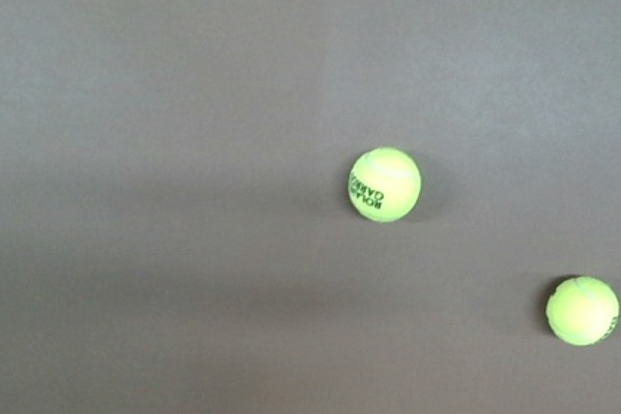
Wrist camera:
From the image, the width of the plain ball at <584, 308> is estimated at 2.7 inches.
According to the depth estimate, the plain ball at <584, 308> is 21.2 inches from the camera.
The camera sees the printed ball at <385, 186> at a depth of 20.1 inches.
